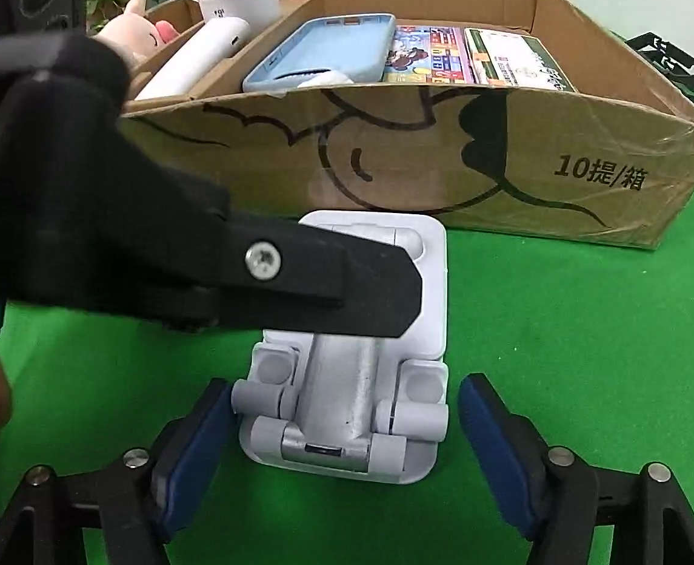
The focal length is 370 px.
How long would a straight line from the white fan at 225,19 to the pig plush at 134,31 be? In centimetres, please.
8.2
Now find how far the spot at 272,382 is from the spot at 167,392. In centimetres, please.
4.8
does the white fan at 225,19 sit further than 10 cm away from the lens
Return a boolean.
True
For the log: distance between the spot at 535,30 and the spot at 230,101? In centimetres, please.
35.8
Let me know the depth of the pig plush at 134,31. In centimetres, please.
19.3
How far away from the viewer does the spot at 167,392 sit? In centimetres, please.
12.5
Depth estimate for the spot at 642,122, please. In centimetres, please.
8.3
